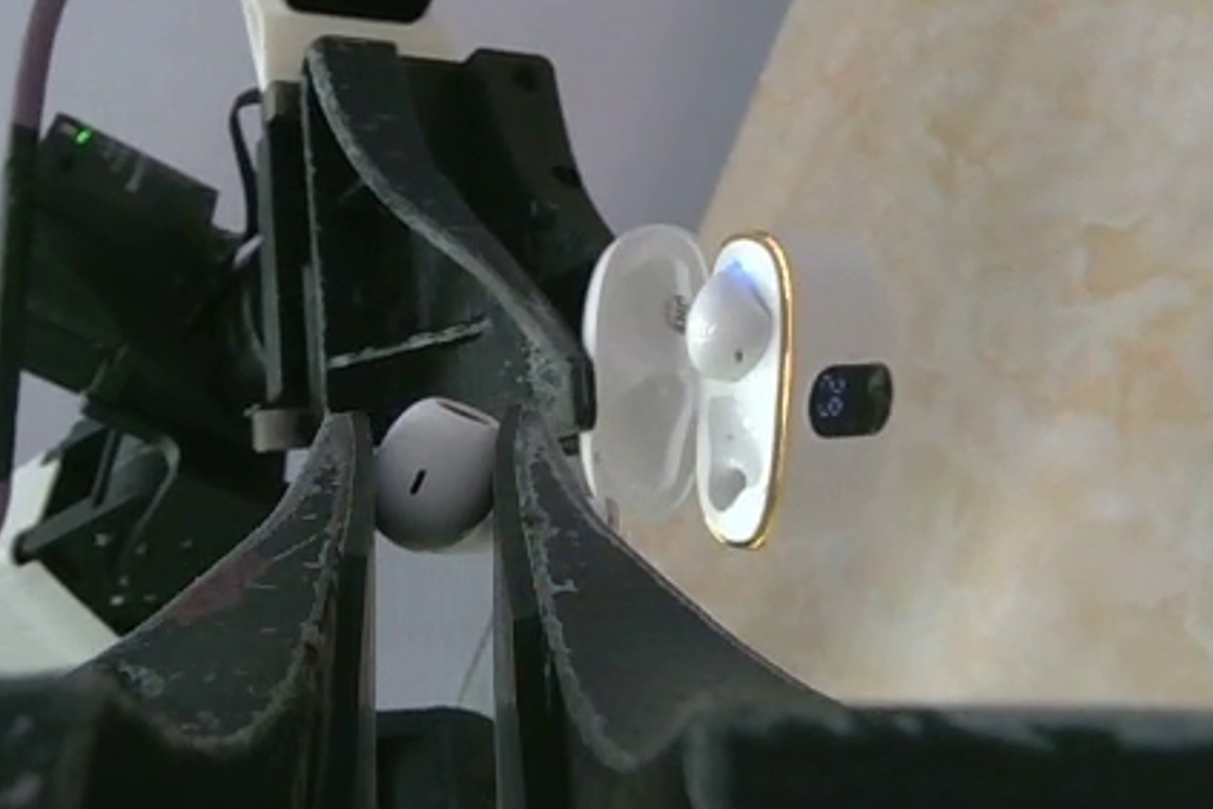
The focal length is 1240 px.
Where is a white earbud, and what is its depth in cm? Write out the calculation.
Position in the image: (434, 457)
Opposite edges: (437, 400), (437, 549)
Span in the image = 549 - 400 = 149 px
Actual span ≈ 1.7 cm
Depth = focal length × actual span / span in the image = 1240 × 1.7 / 149 = 14.1 cm
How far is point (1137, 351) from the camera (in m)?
0.392
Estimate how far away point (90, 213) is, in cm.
33.9
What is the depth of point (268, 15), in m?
0.311
